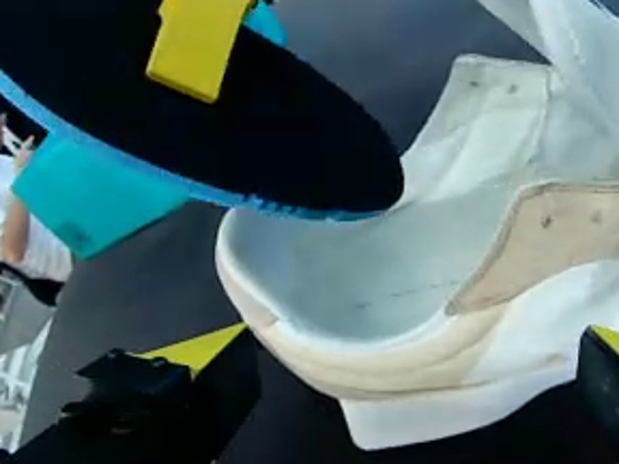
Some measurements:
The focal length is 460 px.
Input: What distance separates pixel (157, 153) from the insole at (82, 33)?
Output: Roughly 0.044 metres
Input: how far is it the shoe at (598, 205) to pixel (323, 415)
Output: Roughly 0.183 metres
Input: Find the distance between pixel (48, 222) and the camera.
Output: Roughly 0.521 metres
Input: Please compare the shoe at (598, 205) and pixel (456, 145) and say which is nearer to the camera.
Output: The shoe at (598, 205)
Input: Please tell me the depth of the insole at (82, 33) as seen from the camera.
Output: Roughly 0.103 metres
Input: Which is nearer to us in this shot, pixel (323, 415) or pixel (375, 417)?
Output: Pixel (375, 417)
Input: In this picture, how far from the camera is pixel (544, 110)?
Output: Roughly 0.147 metres
Input: In this picture, how far from the camera is pixel (78, 106)?
Output: Roughly 0.090 metres
